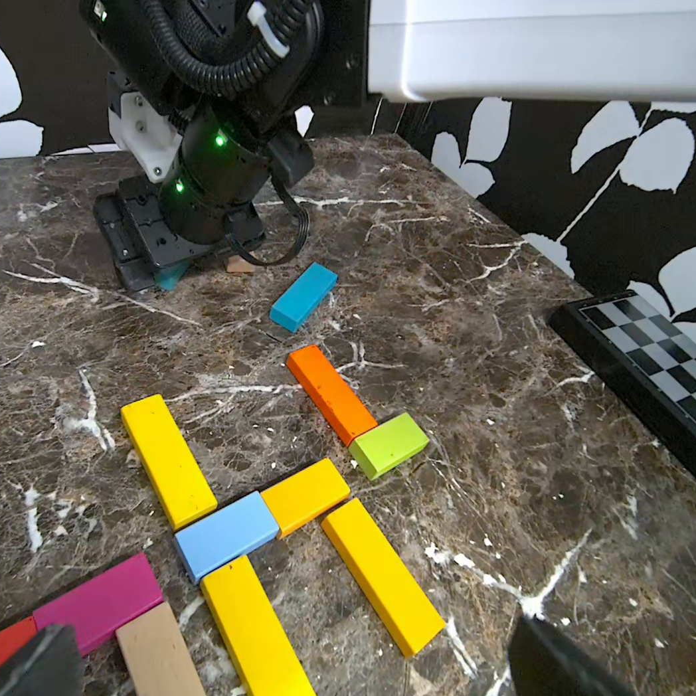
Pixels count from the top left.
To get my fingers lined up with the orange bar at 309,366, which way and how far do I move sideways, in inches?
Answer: 0.7 in right
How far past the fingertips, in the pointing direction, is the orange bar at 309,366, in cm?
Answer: about 28.5 cm
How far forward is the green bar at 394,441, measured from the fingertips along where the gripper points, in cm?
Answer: about 23.5 cm
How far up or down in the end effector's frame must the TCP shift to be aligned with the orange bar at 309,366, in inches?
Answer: 2.8 in down
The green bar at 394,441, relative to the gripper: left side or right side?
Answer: right
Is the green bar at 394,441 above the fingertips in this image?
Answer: yes
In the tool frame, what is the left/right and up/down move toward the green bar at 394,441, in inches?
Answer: 3.3 in right and 4.2 in down
